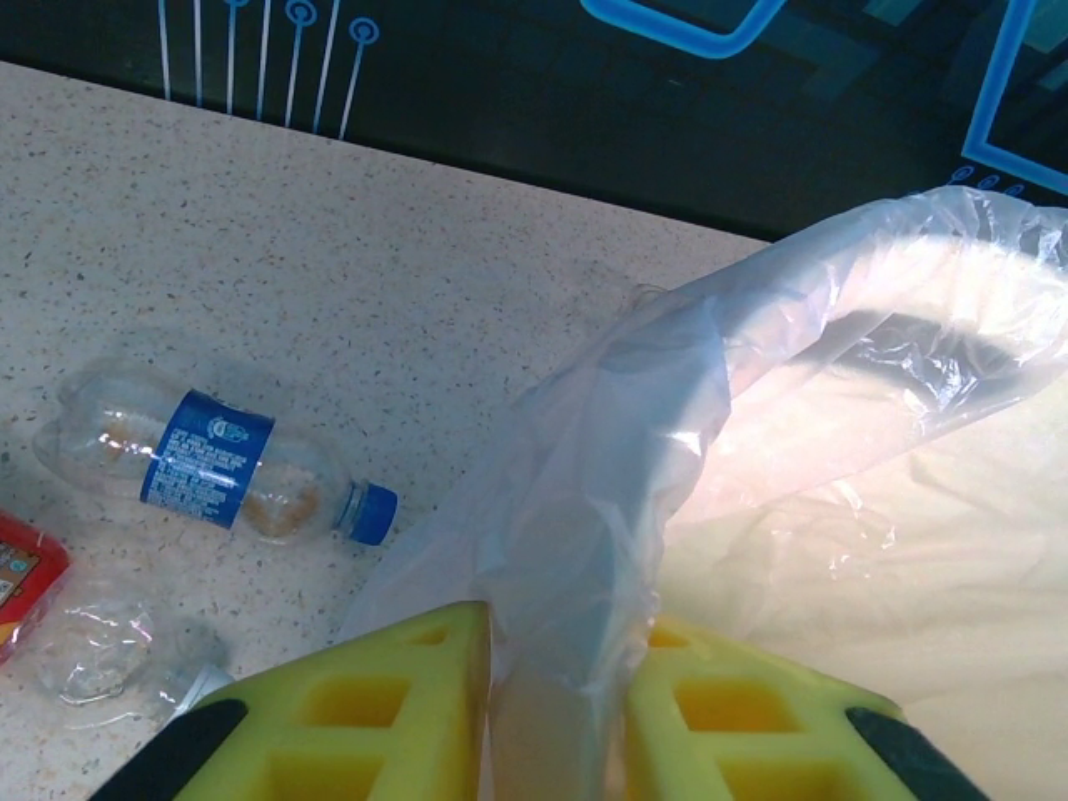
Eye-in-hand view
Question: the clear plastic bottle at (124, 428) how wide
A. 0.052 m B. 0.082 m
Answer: A.

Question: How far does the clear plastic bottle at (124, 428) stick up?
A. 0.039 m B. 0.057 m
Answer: B.

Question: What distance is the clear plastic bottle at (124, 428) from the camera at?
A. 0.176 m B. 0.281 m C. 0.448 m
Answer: B.

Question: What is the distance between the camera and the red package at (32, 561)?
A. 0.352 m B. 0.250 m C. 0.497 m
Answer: B.

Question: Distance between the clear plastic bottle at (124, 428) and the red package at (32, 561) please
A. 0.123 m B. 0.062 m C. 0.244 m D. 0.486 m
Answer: B.

